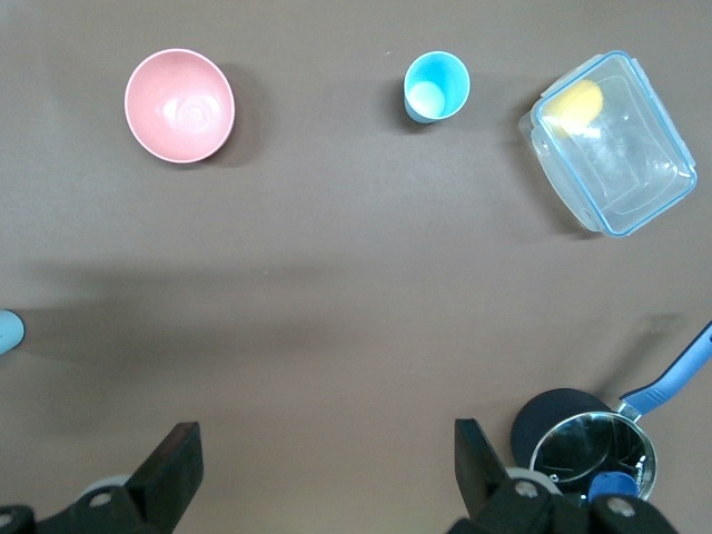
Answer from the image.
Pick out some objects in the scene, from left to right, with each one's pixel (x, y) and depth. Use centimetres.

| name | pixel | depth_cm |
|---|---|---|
| blue cup | [11, 326] | 58.6 |
| pink bowl | [179, 106] | 56.1 |
| blue cup | [436, 85] | 56.7 |
| yellow lemon | [570, 112] | 51.9 |
| saucepan with blue handle | [589, 448] | 63.2 |
| clear plastic container | [601, 135] | 53.4 |

